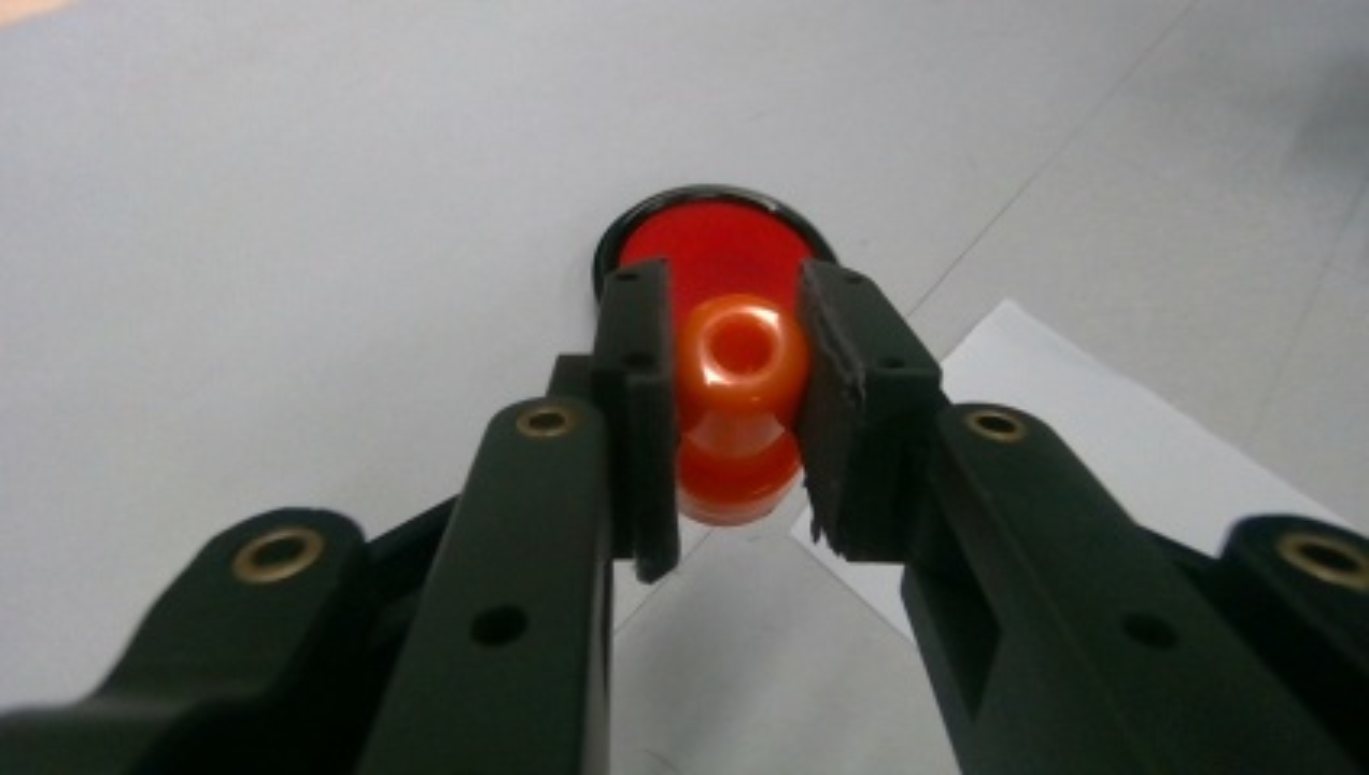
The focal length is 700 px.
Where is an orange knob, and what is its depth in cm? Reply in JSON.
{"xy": [737, 343], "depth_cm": 10.4}
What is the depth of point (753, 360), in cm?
10.3
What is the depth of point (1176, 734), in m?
0.044
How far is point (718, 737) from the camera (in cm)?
13.8
